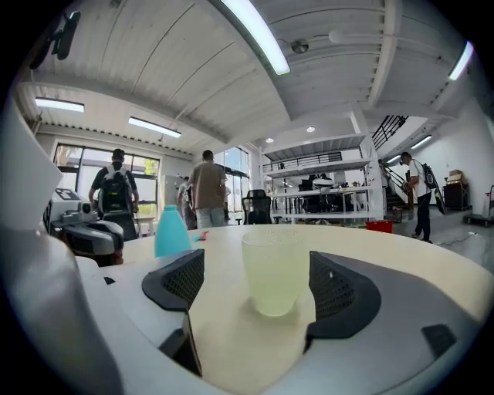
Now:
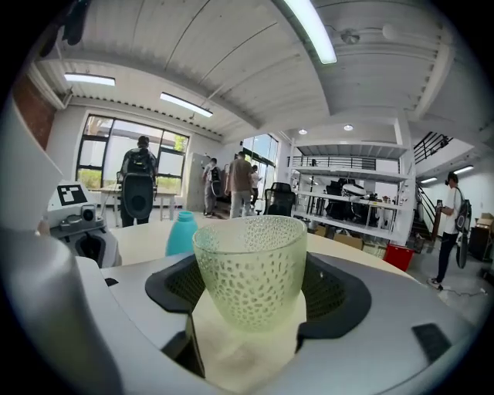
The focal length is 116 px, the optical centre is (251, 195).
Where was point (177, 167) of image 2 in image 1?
[151, 192]
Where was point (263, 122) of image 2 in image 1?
[230, 136]
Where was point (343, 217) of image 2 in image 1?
[320, 210]
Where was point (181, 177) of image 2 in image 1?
[155, 201]
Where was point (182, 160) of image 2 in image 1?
[155, 184]
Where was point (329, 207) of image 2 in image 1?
[305, 203]
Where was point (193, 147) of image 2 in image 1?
[164, 170]
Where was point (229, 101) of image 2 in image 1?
[196, 120]
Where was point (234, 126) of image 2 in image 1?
[203, 144]
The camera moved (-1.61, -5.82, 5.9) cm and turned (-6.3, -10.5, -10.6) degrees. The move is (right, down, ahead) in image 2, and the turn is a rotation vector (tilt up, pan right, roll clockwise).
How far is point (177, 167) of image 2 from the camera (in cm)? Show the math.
In image 1: (151, 192)
Lens distortion: too large to triangulate
Depth by eye ~ 367.6 cm
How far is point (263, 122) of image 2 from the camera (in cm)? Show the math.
In image 1: (230, 136)
Lens distortion: too large to triangulate
Depth by eye ~ 297.6 cm
